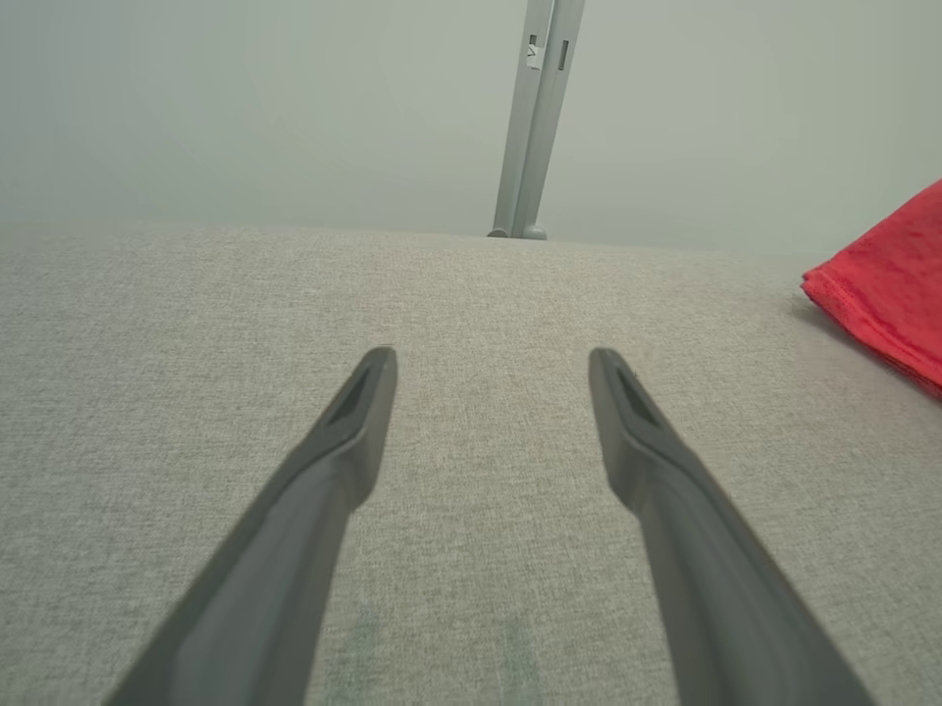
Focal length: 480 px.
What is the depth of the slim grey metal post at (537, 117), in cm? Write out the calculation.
Actual span: about 6.9 cm
Opposite edges: (510, 113), (558, 121)
Apparent span = sqrt((558 - 510)^2 + (121 - 113)^2) = 49 px
Distance = focal length * actual span / apparent span = 480 * 6.9 / 49 = 67.6 cm
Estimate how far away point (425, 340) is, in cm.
26.2
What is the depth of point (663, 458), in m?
0.07
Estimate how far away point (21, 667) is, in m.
0.12
